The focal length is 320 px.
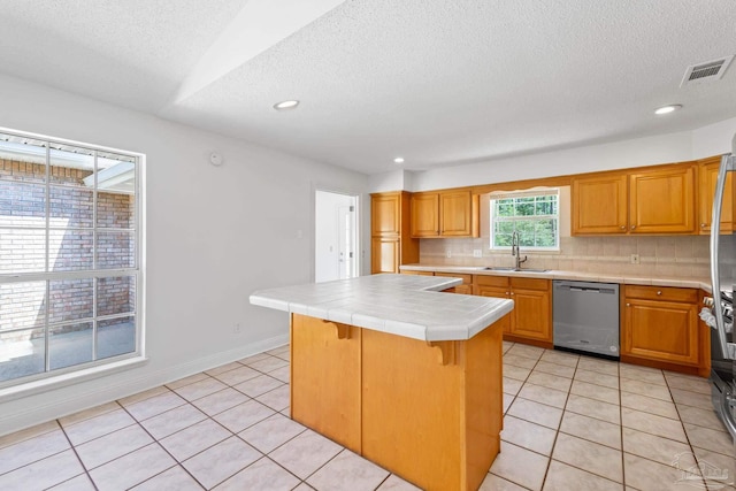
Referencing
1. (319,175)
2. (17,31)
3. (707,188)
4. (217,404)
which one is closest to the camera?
(17,31)

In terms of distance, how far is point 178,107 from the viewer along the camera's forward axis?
2.60 m

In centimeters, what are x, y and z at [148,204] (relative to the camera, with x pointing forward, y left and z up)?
(276, 189, 36)

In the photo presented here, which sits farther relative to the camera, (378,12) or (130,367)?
(130,367)

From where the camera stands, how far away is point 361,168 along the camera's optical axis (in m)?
4.81

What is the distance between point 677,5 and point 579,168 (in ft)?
8.24

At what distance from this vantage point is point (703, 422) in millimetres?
2162

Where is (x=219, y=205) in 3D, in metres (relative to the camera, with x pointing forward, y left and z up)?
(3.26, 1.52, 0.41)

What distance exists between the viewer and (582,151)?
12.2 ft

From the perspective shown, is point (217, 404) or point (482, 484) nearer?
point (482, 484)

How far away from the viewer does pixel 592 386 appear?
2742 mm

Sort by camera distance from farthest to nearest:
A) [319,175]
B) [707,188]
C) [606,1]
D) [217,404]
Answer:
[319,175]
[707,188]
[217,404]
[606,1]

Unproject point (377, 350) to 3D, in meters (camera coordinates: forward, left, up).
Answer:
(1.78, -0.05, -0.58)

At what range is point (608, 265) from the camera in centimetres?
376

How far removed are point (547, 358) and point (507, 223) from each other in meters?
1.86

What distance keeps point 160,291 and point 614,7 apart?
3.61 metres

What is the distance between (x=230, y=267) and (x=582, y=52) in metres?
3.35

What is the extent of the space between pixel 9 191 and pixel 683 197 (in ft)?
18.7

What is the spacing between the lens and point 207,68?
2.16m

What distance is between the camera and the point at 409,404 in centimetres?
166

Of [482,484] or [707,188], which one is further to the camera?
[707,188]

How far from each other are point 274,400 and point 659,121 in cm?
413

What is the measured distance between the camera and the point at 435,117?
2.84 metres
